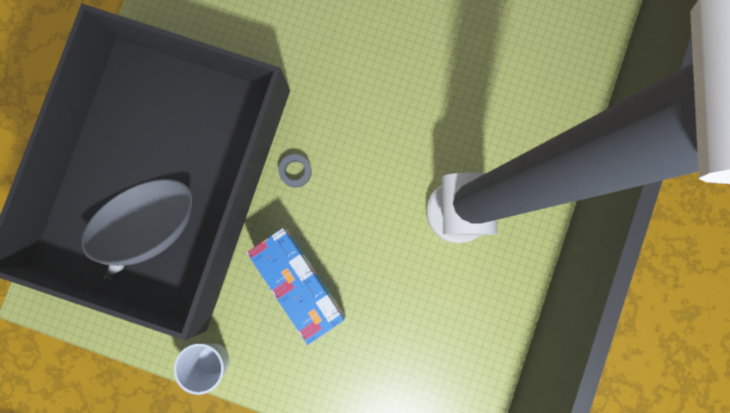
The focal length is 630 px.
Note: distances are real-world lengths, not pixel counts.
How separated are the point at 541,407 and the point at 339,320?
0.294 m

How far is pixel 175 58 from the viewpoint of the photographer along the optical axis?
1.014 metres

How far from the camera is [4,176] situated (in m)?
1.605

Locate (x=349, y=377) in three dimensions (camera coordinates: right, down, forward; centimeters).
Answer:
(-2.4, 26.3, 97.3)

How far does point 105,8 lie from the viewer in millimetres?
1645

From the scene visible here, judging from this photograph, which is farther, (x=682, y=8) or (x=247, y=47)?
(x=247, y=47)

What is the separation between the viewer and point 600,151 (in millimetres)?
408

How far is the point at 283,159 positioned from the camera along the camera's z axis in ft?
3.226

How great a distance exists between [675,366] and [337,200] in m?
1.071

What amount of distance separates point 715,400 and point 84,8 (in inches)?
63.54

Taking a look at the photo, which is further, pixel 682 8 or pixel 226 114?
pixel 226 114

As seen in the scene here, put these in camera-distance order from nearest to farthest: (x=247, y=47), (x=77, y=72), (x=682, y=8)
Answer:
1. (x=682, y=8)
2. (x=77, y=72)
3. (x=247, y=47)

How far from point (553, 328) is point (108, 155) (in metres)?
0.727

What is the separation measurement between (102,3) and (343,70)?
955 mm

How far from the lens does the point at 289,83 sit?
1.013 meters

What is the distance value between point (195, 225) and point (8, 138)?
921mm

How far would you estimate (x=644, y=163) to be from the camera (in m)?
0.369

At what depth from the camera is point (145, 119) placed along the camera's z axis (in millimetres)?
1005

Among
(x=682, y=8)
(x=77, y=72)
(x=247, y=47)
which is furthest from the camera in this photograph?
(x=247, y=47)

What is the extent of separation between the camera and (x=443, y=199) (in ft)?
2.848

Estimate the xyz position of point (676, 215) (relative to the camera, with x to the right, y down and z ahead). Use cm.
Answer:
(78.6, 2.3, 159.8)

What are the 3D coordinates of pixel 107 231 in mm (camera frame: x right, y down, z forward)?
(-391, 39, 960)
